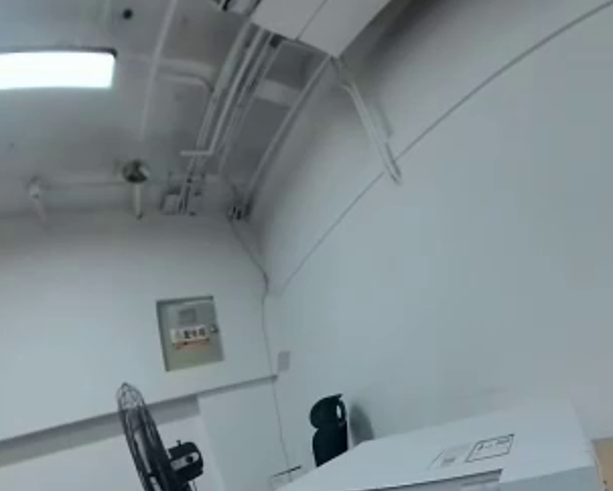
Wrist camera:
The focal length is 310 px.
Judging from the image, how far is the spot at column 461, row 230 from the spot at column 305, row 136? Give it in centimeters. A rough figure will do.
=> They're about 171 centimeters apart.
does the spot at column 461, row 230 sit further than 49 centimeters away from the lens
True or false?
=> true
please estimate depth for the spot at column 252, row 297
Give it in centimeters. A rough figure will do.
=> Roughly 311 centimeters.
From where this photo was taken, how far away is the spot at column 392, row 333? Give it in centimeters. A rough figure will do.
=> Roughly 153 centimeters.
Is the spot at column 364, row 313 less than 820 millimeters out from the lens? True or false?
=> false
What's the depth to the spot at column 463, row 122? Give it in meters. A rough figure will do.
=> It's roughly 1.28 meters from the lens.
